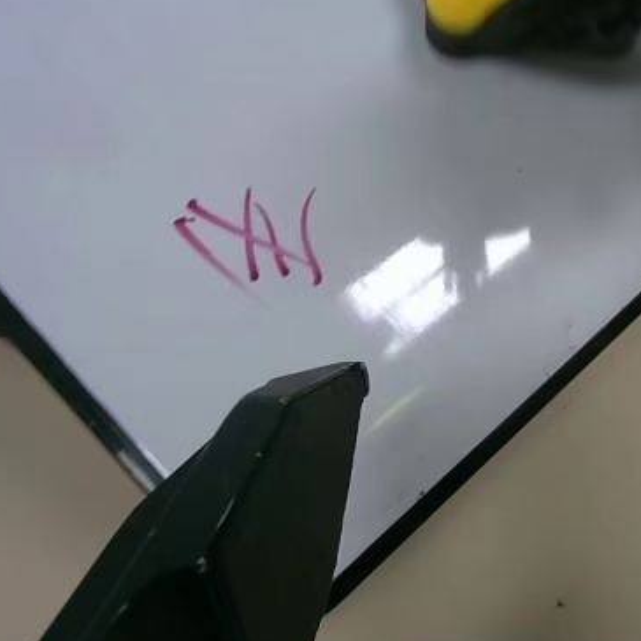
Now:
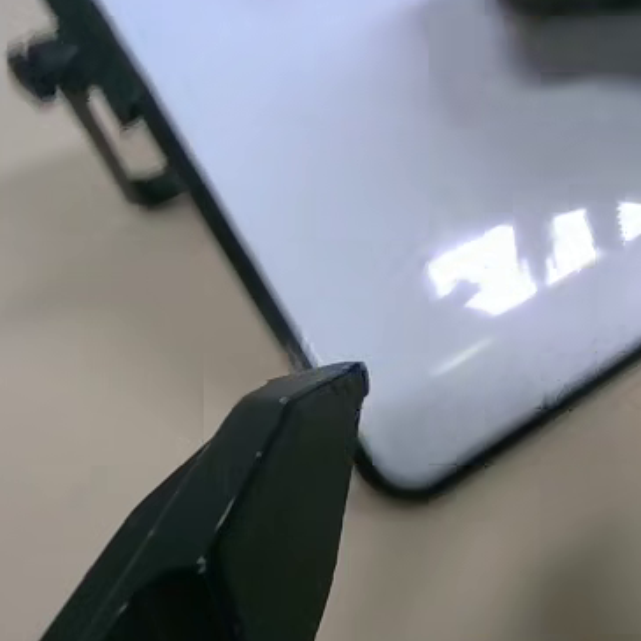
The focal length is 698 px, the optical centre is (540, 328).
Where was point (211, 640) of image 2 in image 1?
on the gripper
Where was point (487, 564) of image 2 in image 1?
out of view
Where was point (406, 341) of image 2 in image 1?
hidden
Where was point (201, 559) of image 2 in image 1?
on the gripper
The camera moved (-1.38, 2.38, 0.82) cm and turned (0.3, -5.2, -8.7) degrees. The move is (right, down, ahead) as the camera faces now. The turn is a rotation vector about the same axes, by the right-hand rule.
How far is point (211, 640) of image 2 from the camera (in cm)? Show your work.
Match in image 1: it moves with the camera, so can't triangulate
Depth by eye: about 6.1 cm
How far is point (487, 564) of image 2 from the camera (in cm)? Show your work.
Match in image 1: out of view, so can't triangulate
Depth by eye: about 14.1 cm
